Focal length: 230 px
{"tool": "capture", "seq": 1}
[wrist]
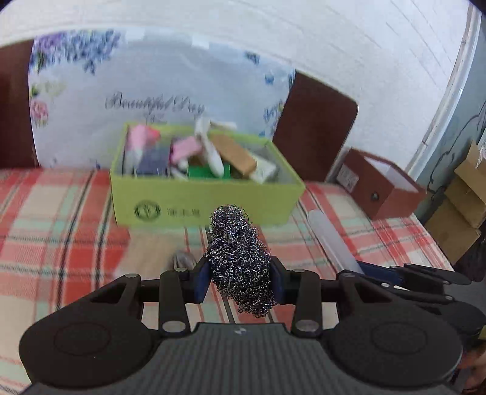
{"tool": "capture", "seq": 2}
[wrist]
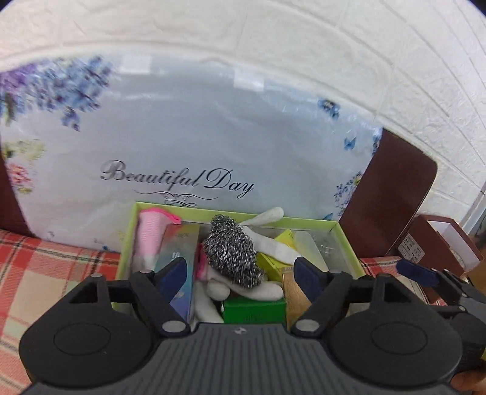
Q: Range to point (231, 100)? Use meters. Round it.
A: about 0.20 metres
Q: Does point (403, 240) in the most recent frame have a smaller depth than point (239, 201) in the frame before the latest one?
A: no
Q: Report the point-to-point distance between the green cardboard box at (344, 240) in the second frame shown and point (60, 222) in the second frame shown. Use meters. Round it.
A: about 0.40 metres
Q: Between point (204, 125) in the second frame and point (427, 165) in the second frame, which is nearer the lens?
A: point (204, 125) in the second frame
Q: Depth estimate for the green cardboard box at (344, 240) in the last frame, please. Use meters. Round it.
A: about 0.29 metres
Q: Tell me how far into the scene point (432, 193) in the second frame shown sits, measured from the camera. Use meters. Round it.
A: about 0.38 metres
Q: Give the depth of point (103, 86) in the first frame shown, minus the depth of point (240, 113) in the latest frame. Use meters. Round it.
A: 0.07 metres
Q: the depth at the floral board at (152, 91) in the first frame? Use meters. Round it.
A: about 0.32 metres
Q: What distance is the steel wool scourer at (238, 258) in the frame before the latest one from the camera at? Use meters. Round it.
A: about 0.13 metres
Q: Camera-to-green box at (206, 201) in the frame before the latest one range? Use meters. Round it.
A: about 0.30 metres
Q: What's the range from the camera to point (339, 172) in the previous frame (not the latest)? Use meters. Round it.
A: about 0.61 metres
